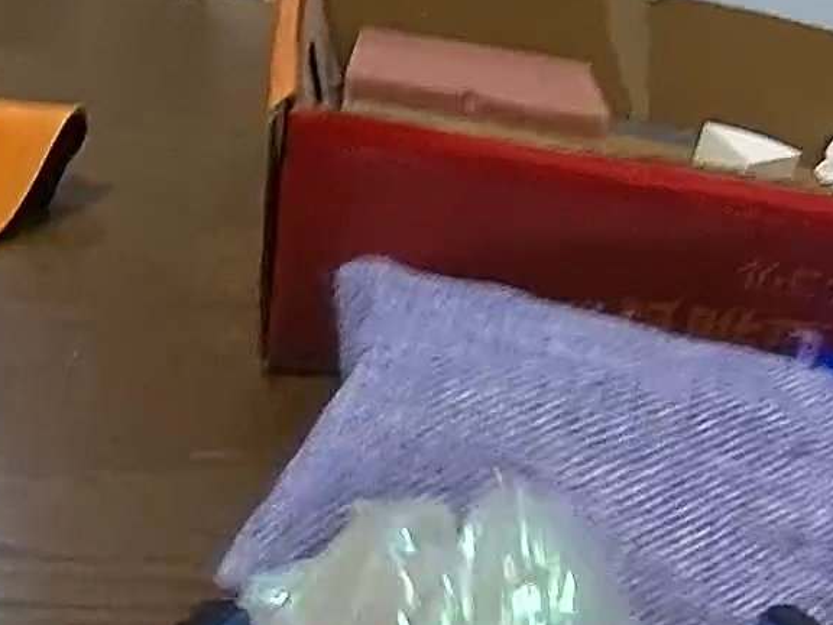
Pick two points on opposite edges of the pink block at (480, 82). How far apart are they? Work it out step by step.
Actual span ≈ 10.1 cm
Endpoints: (348, 65), (604, 99)
Span in pixels = √((604 - 348)² + (99 - 65)²) = 258 px
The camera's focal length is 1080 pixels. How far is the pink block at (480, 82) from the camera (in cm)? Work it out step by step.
Distance = focal length · actual span / span in pixels = 1080 · 10.1 / 258 = 42.3 cm
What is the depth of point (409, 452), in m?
0.202
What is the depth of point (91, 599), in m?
0.193
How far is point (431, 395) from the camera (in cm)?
21.0
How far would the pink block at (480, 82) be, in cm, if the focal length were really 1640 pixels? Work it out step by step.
Distance = focal length · actual span / span in pixels = 1640 · 10.1 / 258 = 64.2 cm
